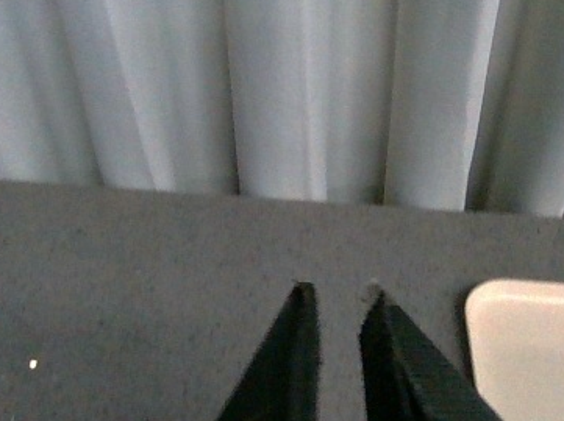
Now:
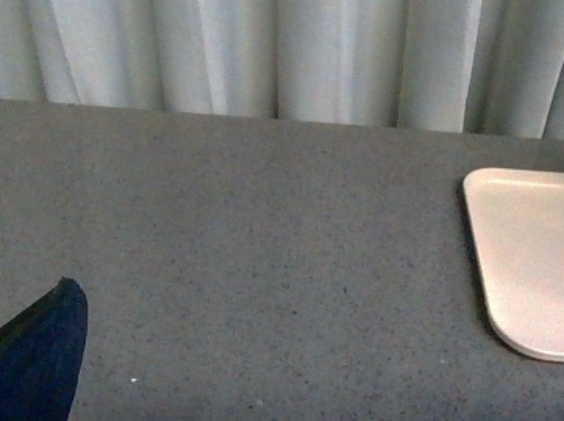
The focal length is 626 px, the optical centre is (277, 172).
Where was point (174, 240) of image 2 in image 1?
[77, 412]
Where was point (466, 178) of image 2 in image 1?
[470, 294]
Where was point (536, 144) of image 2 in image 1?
[557, 226]
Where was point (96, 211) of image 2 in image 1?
out of view
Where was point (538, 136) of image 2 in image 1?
[559, 214]
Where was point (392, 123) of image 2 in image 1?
[379, 198]
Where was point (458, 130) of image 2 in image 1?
[459, 208]
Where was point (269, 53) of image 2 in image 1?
[221, 118]
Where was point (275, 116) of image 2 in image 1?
[235, 189]
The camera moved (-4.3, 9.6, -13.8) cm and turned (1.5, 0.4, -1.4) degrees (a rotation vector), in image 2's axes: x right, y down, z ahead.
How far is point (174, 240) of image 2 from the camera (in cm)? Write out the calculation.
Match in image 1: (77, 412)
Lens distortion: small
With the camera's turn undone = (77, 412) rotated by (-1.5, -0.4, 1.4) degrees = (64, 426)
Parallax in y = 426 - 240 = 186 px
Pixels from centre = 426 - 172 = 254 px
Depth = (focal length × move down - pixels from centre × move ahead) / parallax = (626 × 9.6 - 254 × (-13.8)) / 186 = (6009.6 - (-3505.2)) / 186 = 9514.8 / 186 = 51.2 cm
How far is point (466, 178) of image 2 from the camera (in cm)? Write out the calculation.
Match in image 1: (470, 294)
Lens distortion: small
With the camera's turn undone = (470, 294) rotated by (-1.5, -0.4, 1.4) degrees = (463, 315)
Parallax in y = 315 - 178 = 137 px
Pixels from centre = 315 - 172 = 143 px
Depth = (focal length × move down - pixels from centre × move ahead) / parallax = (626 × 9.6 - 143 × (-13.8)) / 137 = (6009.6 - (-1973.4)) / 137 = 7983 / 137 = 58.3 cm
